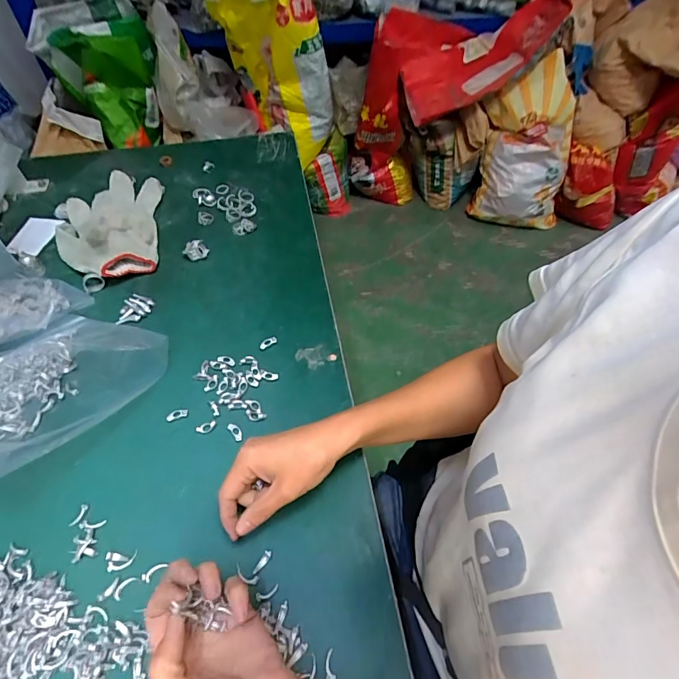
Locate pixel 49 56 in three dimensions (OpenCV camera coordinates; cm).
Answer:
(-98.1, -95.9, 141.6)

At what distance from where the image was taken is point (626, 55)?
1.38 metres

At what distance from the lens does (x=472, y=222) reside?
1.72 metres

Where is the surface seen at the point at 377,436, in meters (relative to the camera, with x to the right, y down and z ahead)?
(0.034, 0.087, 0.375)

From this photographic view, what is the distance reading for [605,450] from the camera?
20.6 centimetres

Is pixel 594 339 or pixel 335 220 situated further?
pixel 335 220

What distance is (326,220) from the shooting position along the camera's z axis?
5.558ft

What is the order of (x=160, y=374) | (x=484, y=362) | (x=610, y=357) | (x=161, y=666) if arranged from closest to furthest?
1. (x=610, y=357)
2. (x=161, y=666)
3. (x=484, y=362)
4. (x=160, y=374)

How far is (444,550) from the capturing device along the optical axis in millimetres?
330

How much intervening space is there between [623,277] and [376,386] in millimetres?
1016

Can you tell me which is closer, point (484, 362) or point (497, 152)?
point (484, 362)

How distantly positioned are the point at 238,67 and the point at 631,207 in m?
1.66

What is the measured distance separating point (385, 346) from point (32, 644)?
42.74 inches

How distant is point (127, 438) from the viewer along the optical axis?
0.42 metres

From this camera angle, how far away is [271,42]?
137.1cm

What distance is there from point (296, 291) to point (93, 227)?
300mm

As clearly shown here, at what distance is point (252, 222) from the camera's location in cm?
59.9

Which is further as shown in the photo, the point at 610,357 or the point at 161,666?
the point at 161,666

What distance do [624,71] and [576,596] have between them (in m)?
1.84

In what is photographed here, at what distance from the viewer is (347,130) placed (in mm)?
1661

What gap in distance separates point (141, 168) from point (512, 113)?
145.2 cm

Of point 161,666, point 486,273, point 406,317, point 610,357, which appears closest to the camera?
point 610,357

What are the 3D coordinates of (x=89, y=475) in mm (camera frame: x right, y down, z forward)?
(-241, 131, 404)
